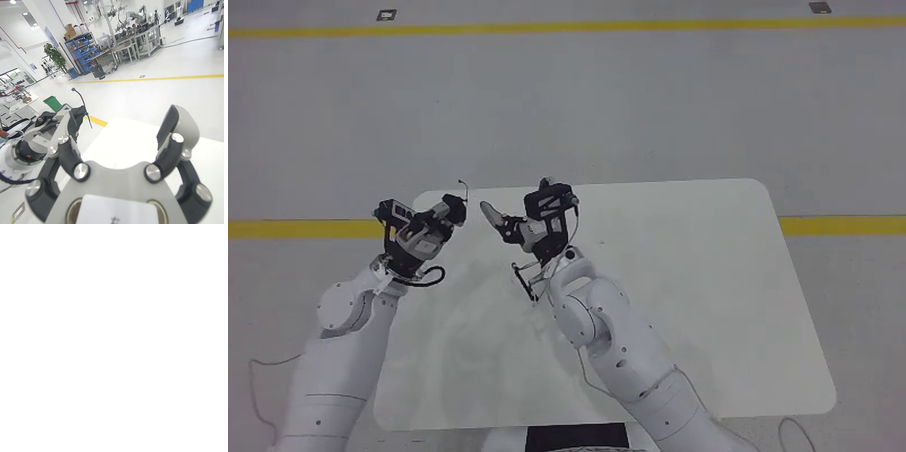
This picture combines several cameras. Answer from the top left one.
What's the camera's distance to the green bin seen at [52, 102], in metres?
2.340 metres

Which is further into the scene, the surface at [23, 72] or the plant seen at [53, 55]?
The surface at [23, 72]

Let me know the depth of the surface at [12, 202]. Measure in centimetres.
128.8 centimetres

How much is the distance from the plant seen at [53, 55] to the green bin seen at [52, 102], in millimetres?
3786 millimetres

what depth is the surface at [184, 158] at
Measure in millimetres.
70 millimetres

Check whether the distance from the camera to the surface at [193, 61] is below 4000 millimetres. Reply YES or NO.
YES

